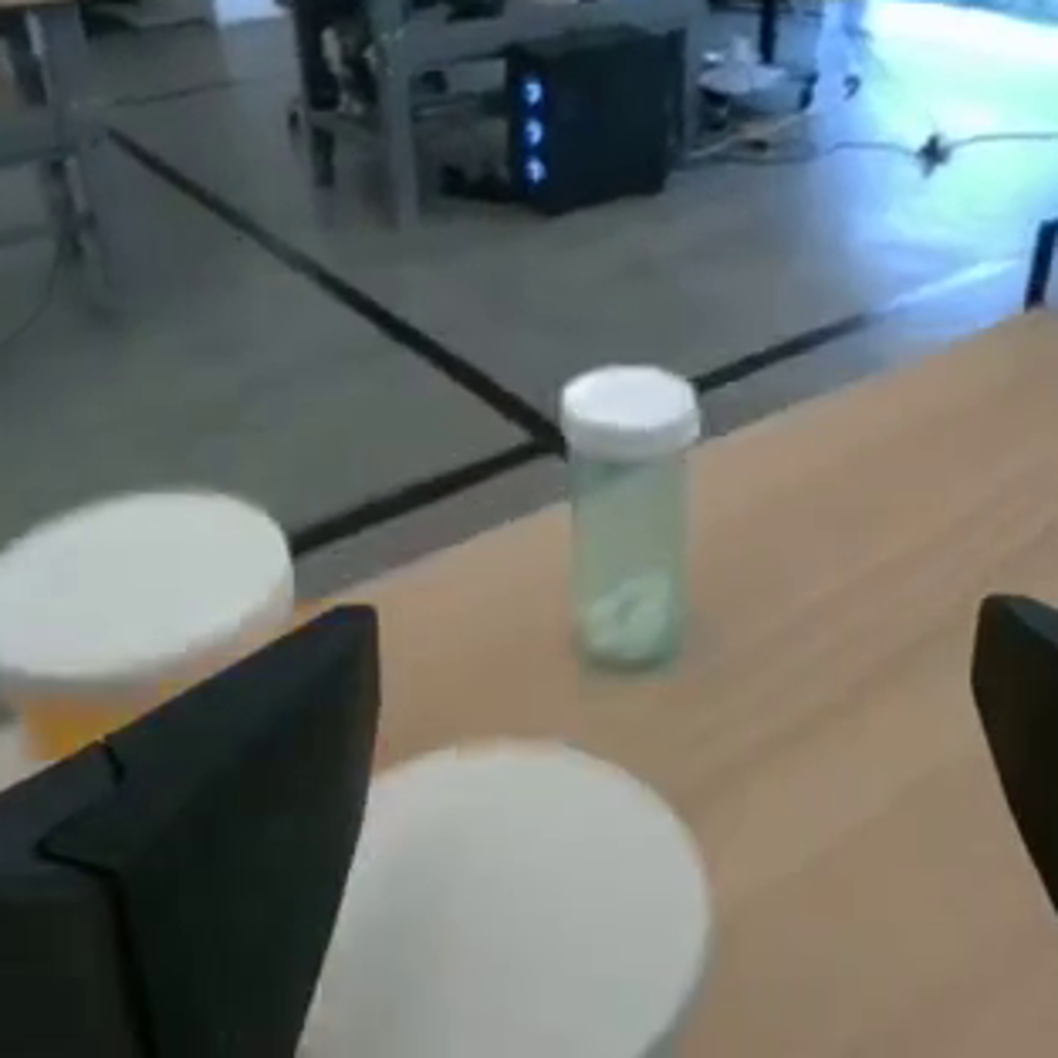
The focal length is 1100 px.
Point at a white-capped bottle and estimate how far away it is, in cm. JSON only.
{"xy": [627, 400], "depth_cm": 21.5}
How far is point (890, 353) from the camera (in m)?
2.510
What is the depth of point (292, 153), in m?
4.003
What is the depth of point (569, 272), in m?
2.961
